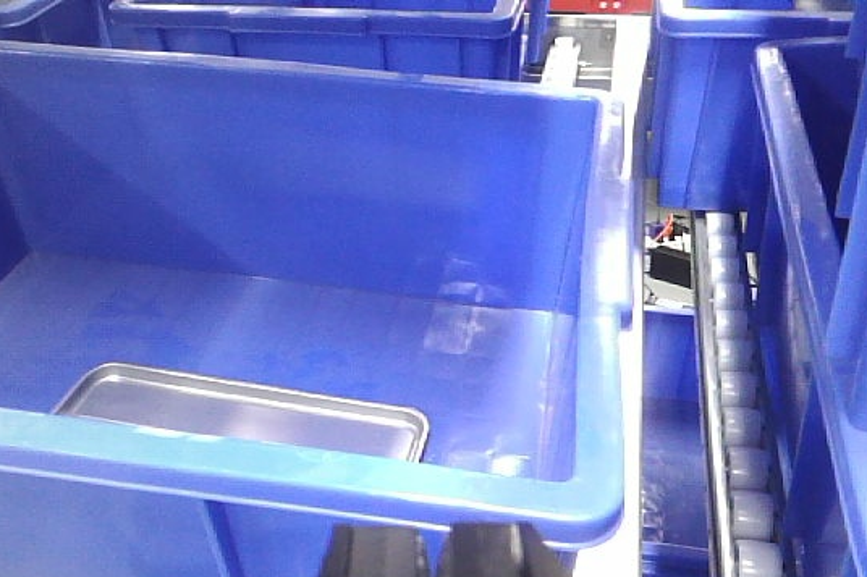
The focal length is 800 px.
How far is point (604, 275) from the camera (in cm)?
35.3
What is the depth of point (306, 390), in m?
0.523
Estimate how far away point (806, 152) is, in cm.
44.4
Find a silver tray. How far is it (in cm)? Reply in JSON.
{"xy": [230, 414], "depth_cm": 51.5}
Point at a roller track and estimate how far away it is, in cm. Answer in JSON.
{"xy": [748, 534], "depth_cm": 45.7}
